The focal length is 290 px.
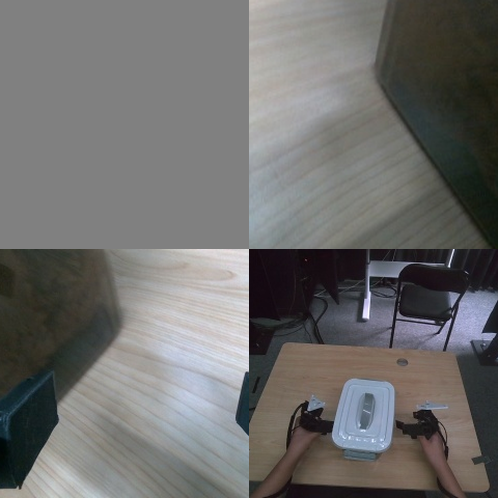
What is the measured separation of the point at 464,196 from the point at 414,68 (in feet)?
0.215

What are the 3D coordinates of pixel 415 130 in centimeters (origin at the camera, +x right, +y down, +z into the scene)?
(2.1, 0.3, 16.2)

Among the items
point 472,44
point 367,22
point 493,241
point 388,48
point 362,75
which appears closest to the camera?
point 472,44

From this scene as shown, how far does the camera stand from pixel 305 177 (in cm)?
13.7

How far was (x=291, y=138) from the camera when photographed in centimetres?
14.7

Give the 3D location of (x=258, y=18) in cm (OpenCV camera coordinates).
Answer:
(-7.8, -7.3, 18.9)

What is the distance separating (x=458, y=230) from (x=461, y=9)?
9.6cm

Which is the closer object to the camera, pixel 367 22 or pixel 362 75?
pixel 362 75

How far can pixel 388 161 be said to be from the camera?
0.153 m

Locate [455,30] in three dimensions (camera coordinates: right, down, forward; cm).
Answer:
(3.1, -3.7, 11.9)

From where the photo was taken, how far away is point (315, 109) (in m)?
0.159

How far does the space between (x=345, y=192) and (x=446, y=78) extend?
6.9cm

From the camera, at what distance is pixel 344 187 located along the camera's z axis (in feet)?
0.457

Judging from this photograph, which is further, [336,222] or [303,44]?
[303,44]

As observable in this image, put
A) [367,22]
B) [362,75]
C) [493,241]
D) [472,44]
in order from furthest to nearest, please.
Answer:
[367,22] > [362,75] > [493,241] > [472,44]

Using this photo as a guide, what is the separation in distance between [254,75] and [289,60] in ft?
0.081

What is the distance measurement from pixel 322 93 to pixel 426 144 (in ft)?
0.209

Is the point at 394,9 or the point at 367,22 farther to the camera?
the point at 367,22

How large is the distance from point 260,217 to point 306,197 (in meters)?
0.022

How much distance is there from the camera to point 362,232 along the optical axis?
130 mm

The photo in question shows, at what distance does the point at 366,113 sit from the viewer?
0.166 metres

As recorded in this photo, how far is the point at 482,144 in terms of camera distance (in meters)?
0.110

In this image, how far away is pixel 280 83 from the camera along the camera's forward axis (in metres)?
0.163
